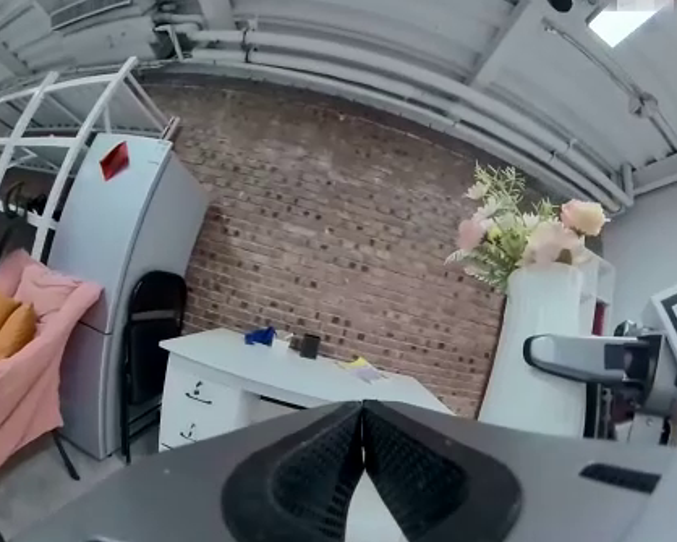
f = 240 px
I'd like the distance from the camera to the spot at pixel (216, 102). 1.56 metres
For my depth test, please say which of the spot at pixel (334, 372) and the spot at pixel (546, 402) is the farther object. the spot at pixel (334, 372)
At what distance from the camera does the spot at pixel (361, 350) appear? 1.43 metres
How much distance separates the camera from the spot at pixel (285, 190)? 1.52 metres
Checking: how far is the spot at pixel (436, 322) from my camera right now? 1.48 metres
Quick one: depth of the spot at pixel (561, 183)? 1.53 metres
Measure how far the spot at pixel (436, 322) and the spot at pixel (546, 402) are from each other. 1.45 metres
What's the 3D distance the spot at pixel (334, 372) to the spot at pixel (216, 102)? 2.05 metres
